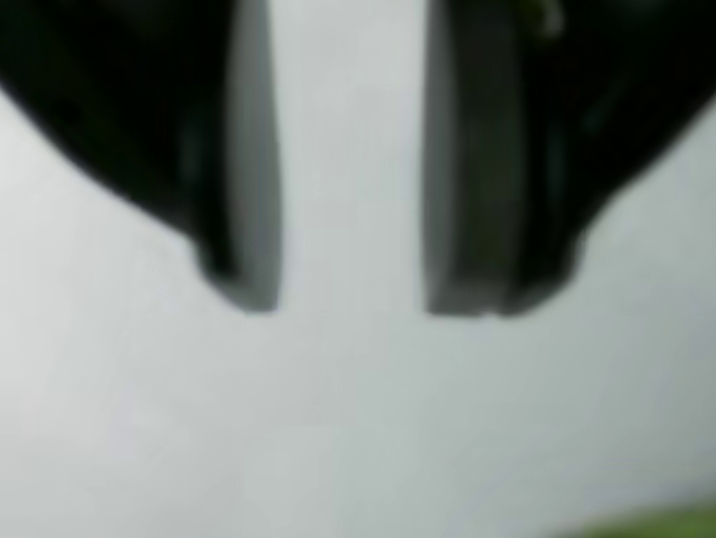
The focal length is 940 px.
**Question:** Is the surface at (83, 519) more distant from the camera than 0.8 m?
(1) Yes
(2) No
**Answer:** (2)

**Question:** What's the distance between the surface at (243, 372) and the surface at (672, 531)?
(1) 0.097 m
(2) 0.141 m
**Answer:** (2)

**Question:** What's the range from the camera to the surface at (211, 328)?
(1) 0.599 m
(2) 1.273 m
(3) 0.282 m
(4) 2.704 m
**Answer:** (3)

**Question:** Where along the depth axis is the surface at (368, 452), counting from the camera?
(1) 0.546 m
(2) 0.299 m
**Answer:** (2)

**Question:** If you stretched a string from the surface at (211, 328) straight to the surface at (686, 455), how long would it be?
(1) 0.147 m
(2) 0.037 m
(3) 0.074 m
**Answer:** (1)

